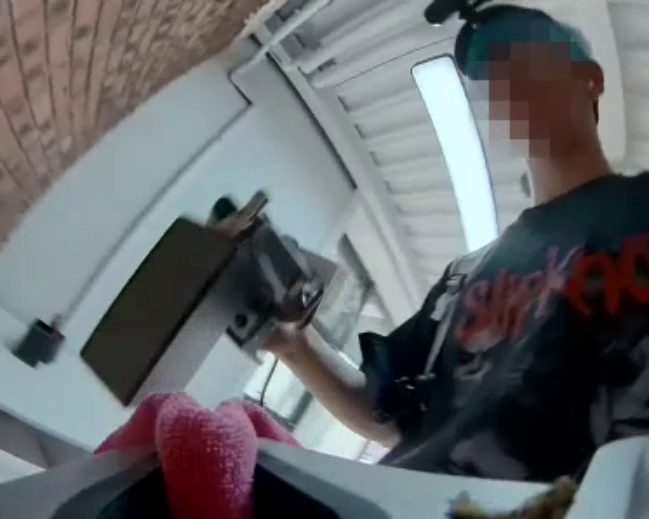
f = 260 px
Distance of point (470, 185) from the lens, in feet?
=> 4.8 feet
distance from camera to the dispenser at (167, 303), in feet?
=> 0.5 feet
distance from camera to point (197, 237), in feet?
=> 0.6 feet
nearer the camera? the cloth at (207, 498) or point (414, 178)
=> the cloth at (207, 498)
